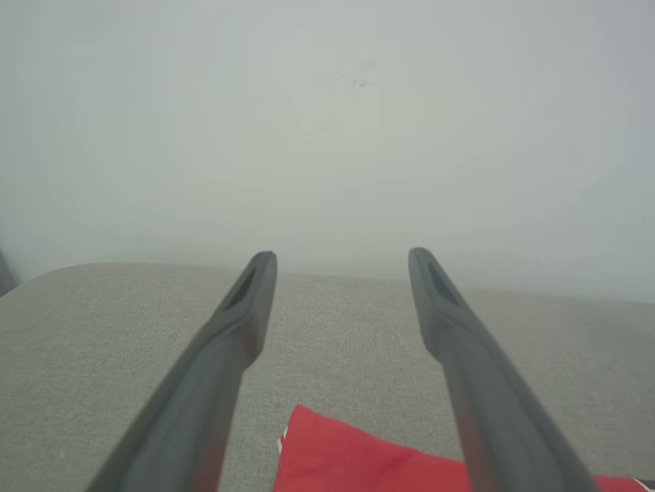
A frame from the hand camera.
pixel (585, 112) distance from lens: 51.5 cm.
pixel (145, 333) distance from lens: 35.3 cm.
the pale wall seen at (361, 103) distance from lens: 53.2 cm.
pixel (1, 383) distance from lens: 29.4 cm.
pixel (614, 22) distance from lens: 45.5 cm.
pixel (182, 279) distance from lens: 45.8 cm.
